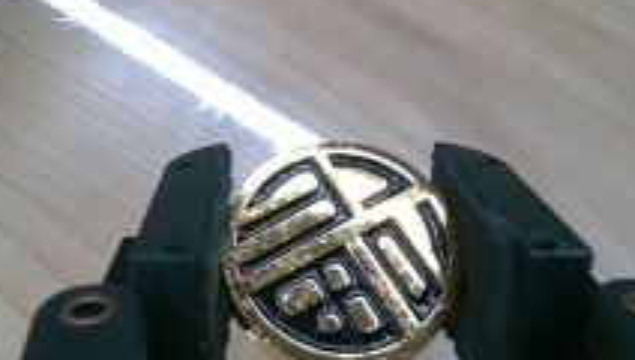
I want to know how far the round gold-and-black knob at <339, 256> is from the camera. Somewhere near 3.3 inches.
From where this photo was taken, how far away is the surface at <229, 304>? That's 3.3 inches.
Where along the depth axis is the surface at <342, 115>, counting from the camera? Roughly 8.2 inches.
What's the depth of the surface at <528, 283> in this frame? It's roughly 2.9 inches from the lens.
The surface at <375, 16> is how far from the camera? Roughly 9.0 inches.
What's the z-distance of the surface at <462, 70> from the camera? Looks like 8.7 inches.
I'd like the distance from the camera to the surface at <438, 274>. It's about 3.3 inches away.
